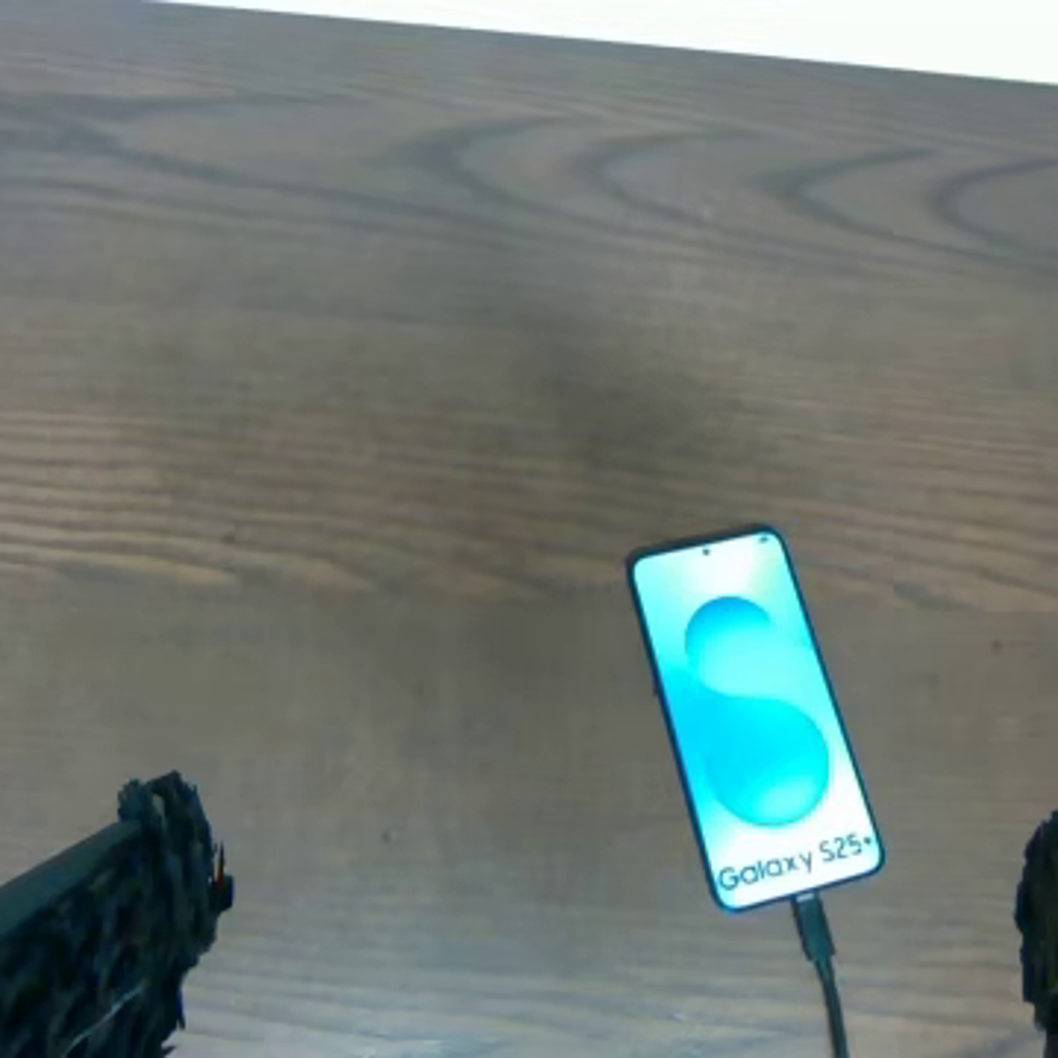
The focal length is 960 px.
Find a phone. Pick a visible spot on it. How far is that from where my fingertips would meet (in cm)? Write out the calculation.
Where the fingertips would meet: at (608, 866), depth ≈ 9.5 cm
Phone: at (739, 671), depth ≈ 42.6 cm
Forward = object depth − fingertip depth = 42.6 − 9.5 = 33.1 cm
Right of the fingertips ≈ 5.5 cm
Down from the fingertips ≈ 3.0 cm
Total distance = √(forward² + right² + down²) = √(33.1² + 5.5² + 3.0²) = 33.7 cm
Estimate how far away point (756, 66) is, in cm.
58.3
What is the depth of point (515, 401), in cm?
47.5
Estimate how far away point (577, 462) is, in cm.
46.6
